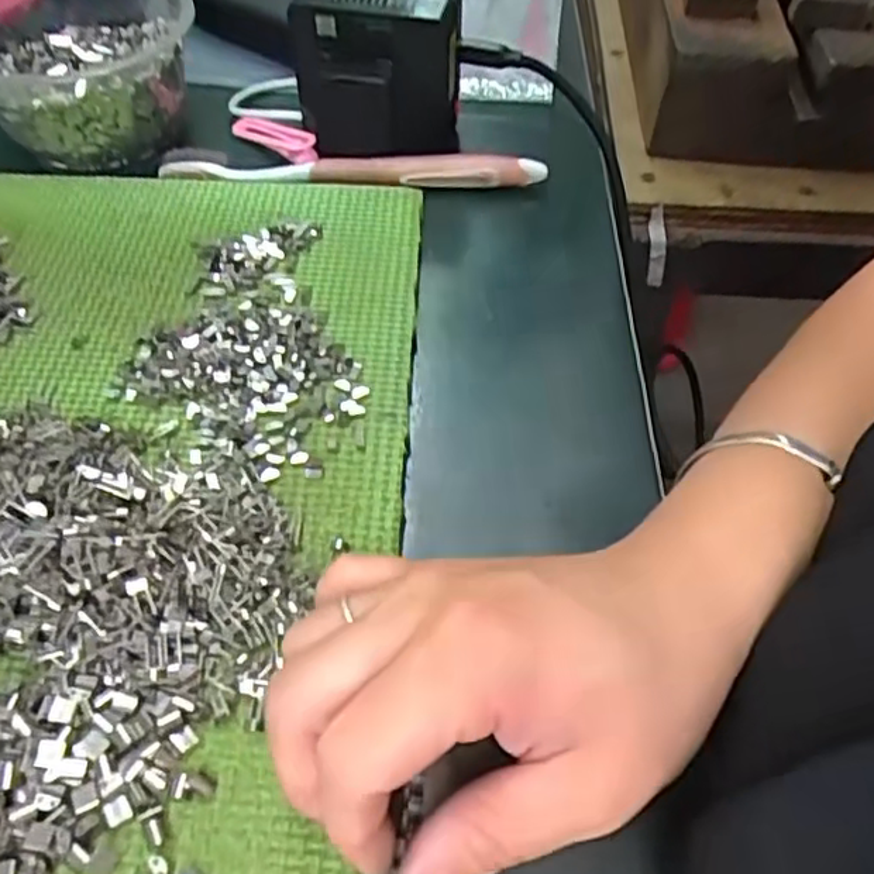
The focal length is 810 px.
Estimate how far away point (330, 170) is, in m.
0.383
